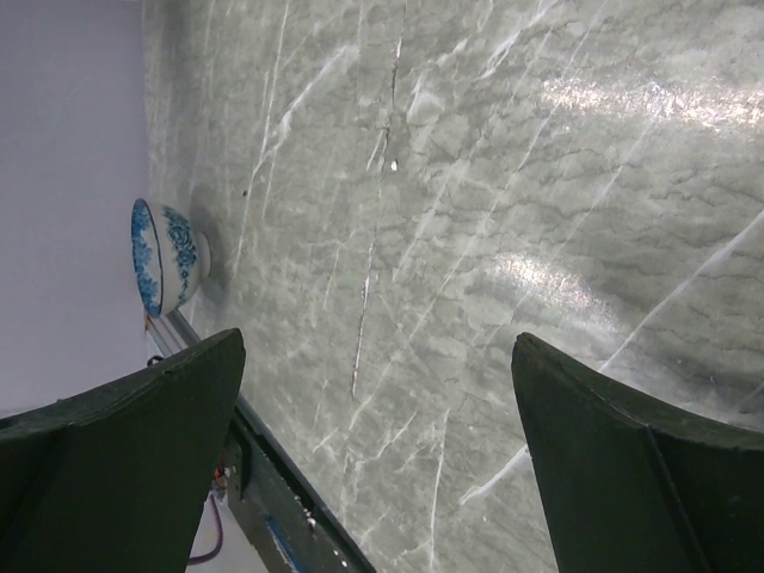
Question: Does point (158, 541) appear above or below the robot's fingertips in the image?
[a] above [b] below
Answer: [b]

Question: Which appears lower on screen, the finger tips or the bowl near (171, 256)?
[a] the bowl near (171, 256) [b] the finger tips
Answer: [b]

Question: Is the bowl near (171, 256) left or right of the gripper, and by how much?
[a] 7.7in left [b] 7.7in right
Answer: [a]

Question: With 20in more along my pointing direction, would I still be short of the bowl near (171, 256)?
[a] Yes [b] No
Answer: [b]

